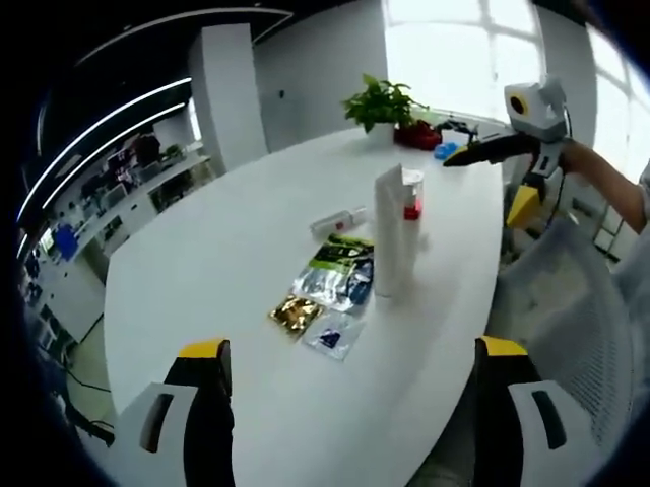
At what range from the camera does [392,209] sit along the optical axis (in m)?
0.19

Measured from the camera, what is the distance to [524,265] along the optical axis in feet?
0.83

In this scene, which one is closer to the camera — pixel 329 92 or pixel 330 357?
pixel 330 357

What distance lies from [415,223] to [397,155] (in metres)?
0.72

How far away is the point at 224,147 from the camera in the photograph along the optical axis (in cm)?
211.7

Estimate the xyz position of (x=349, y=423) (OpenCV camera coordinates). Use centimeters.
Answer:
(0.3, 18.3, 17.3)

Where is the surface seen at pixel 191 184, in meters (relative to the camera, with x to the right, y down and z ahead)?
(-2.200, -0.938, 2.348)

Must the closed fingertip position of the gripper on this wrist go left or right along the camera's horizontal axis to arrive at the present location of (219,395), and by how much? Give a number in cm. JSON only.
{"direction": "left", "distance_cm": 4.6}

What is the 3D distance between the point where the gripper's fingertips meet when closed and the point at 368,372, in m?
0.14

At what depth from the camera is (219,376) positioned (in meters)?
0.07

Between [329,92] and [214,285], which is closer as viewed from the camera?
[214,285]

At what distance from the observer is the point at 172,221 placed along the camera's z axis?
0.60 m

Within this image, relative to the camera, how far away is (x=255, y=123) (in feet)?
7.54

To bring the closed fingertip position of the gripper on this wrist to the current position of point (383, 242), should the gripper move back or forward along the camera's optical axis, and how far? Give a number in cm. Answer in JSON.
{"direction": "forward", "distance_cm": 8.6}

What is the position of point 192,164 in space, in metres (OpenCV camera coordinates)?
(-1.627, -0.901, 1.697)

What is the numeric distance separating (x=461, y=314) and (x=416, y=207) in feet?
0.53

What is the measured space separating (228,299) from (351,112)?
987mm

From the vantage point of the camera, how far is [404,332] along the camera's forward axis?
25.6cm

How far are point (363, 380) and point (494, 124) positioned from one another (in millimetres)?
2330

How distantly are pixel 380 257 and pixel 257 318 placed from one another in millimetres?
203

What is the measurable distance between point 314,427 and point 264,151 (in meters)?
3.16

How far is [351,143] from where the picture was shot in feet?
3.53

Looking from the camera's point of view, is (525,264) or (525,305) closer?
(525,305)

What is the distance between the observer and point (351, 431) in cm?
16.5

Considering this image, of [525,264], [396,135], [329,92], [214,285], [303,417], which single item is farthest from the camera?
[329,92]

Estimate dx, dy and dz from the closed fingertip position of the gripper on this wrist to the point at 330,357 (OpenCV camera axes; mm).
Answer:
(-17, 80, 114)

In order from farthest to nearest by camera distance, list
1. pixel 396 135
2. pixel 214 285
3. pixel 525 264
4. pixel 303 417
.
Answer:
pixel 396 135, pixel 214 285, pixel 525 264, pixel 303 417
